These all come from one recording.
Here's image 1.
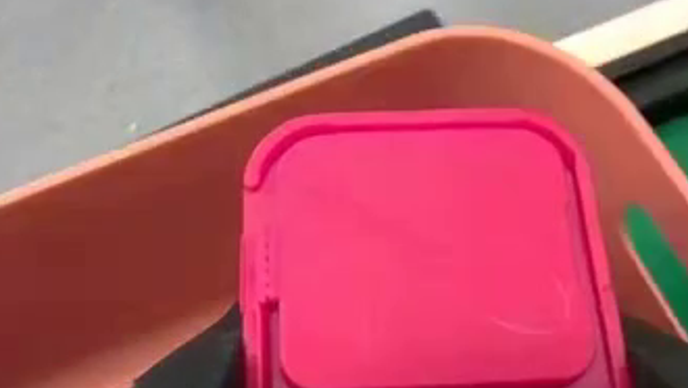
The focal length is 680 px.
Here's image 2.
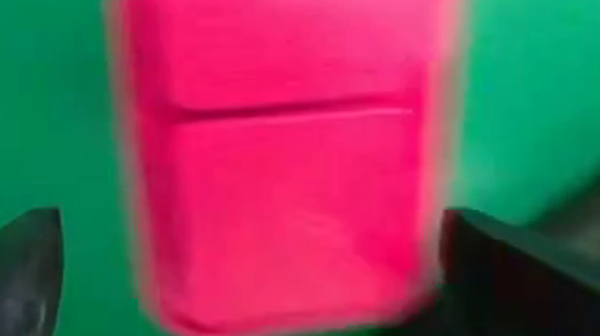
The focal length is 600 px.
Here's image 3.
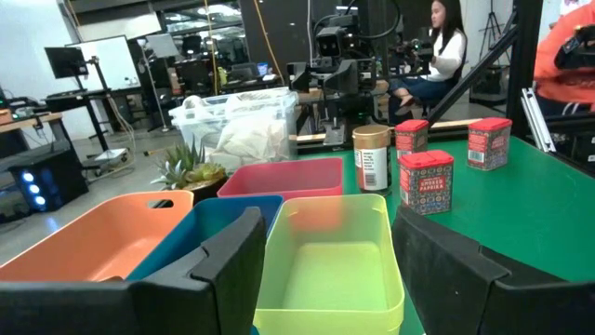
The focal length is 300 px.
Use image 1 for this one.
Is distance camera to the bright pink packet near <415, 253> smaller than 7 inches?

Yes.

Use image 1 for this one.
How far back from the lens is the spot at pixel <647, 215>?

6.2 inches from the camera.

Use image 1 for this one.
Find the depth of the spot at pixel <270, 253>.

3.5 inches or so.

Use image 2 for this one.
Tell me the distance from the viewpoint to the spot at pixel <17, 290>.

It's roughly 3.1 inches from the lens.

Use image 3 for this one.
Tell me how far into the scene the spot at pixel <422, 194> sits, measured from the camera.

18.4 inches from the camera.

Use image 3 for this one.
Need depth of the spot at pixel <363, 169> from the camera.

The depth is 21.8 inches.

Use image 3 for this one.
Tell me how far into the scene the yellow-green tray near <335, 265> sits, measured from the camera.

I'd say 15.7 inches.

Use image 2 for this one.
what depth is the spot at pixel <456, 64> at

Its depth is about 6.7 inches.

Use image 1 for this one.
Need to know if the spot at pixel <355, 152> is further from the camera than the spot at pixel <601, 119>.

No.

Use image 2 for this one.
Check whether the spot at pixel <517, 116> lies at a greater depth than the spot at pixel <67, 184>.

Yes.

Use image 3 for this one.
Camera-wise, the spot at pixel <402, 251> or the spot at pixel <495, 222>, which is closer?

The spot at pixel <402, 251> is closer.

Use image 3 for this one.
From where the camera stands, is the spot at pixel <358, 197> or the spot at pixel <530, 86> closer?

The spot at pixel <358, 197> is nearer the lens.

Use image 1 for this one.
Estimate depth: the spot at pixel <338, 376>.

Somewhere near 3.2 inches.

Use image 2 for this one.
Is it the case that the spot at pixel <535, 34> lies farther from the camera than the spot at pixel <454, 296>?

Yes.

